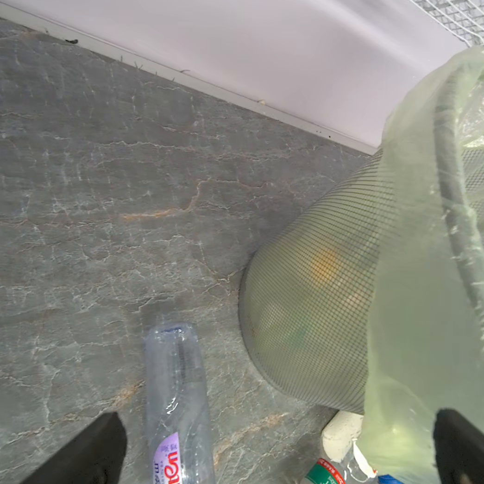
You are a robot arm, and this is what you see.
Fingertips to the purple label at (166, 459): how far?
Approx. 0.214 m
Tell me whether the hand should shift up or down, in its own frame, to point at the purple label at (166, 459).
Down
